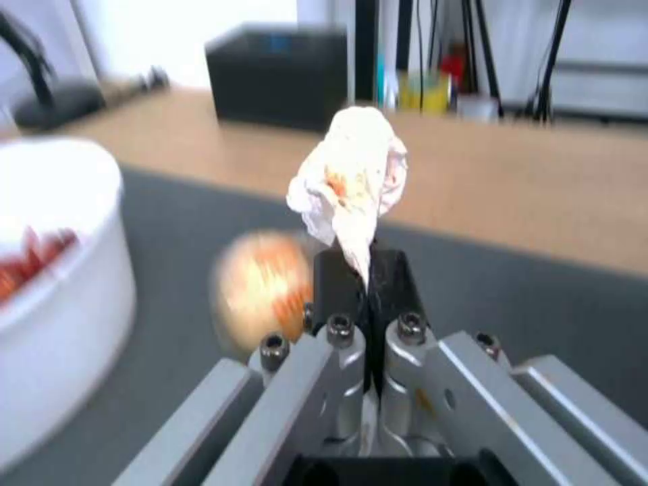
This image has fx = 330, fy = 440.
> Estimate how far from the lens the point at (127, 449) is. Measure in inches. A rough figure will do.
9 inches.
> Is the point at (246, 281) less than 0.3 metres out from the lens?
Yes.
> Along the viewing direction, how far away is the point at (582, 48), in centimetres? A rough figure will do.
225 centimetres.
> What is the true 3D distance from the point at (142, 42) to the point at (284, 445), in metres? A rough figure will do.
0.84 metres.
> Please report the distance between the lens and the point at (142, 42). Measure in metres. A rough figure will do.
0.72 metres.
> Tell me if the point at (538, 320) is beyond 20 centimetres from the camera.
Yes.
